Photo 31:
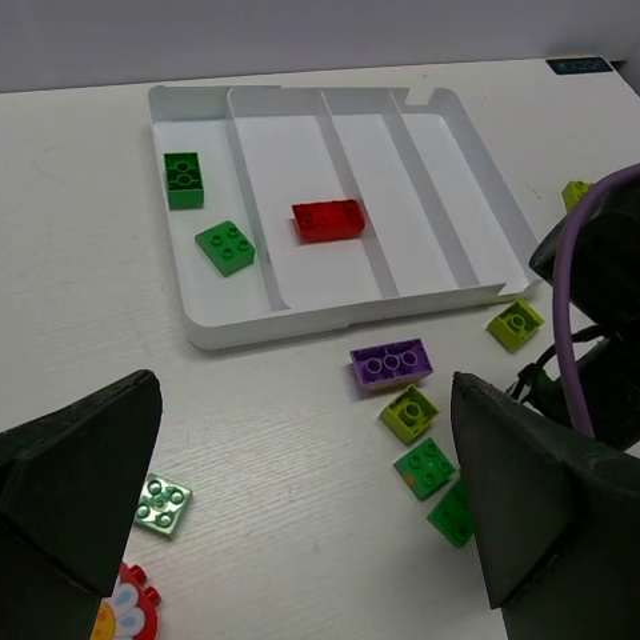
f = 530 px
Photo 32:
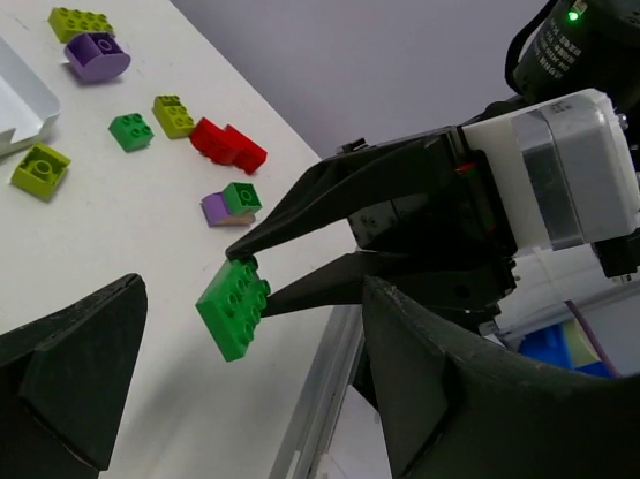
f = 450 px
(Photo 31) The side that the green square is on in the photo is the left.
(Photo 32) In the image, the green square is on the left.
